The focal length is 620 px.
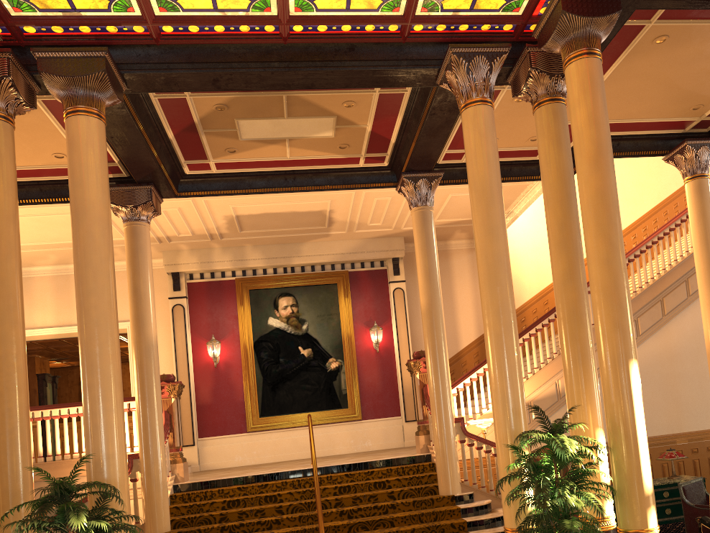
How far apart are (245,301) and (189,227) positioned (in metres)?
2.28

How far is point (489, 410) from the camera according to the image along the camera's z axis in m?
10.5

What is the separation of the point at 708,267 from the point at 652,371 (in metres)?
2.58

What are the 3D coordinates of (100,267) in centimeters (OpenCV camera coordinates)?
(-237, 4, 616)

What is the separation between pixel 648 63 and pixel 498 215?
3277 millimetres

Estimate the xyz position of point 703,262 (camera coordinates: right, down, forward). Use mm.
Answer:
(5332, -81, 9343)

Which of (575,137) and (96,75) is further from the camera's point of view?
(96,75)

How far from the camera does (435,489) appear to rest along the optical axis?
908cm

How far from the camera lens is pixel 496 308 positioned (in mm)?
6348

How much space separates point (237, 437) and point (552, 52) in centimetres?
1012

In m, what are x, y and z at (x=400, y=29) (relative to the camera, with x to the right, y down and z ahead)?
(0.46, -2.42, 7.05)

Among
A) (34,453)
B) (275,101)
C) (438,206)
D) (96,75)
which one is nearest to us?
(96,75)

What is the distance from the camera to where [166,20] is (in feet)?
21.8

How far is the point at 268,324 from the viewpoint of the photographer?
1423 centimetres

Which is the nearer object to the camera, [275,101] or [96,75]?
[96,75]

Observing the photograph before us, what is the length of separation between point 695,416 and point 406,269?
7.15m

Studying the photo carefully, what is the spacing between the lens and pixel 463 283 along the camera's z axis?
15102 mm

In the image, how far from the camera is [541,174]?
6956 mm

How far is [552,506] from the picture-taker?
5.18m

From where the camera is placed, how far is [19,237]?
6.34 m

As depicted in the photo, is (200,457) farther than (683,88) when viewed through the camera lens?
Yes

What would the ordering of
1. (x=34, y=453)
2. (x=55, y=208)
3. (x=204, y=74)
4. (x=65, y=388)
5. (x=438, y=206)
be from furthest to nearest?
(x=65, y=388) > (x=34, y=453) > (x=438, y=206) > (x=55, y=208) > (x=204, y=74)

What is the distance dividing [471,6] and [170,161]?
4.78 meters
